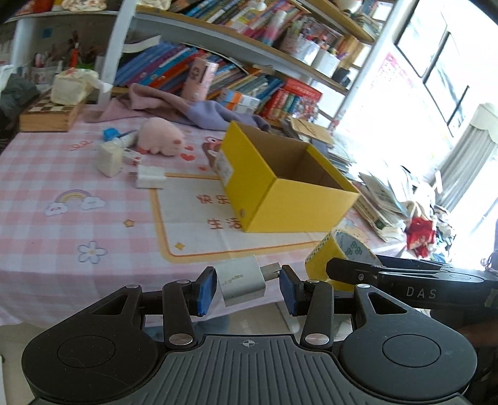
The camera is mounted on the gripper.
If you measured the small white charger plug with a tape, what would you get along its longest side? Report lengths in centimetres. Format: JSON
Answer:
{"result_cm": 3.6}
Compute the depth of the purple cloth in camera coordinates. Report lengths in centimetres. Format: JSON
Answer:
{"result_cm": 61.7}
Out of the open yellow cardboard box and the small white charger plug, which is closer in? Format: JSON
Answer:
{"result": "small white charger plug"}
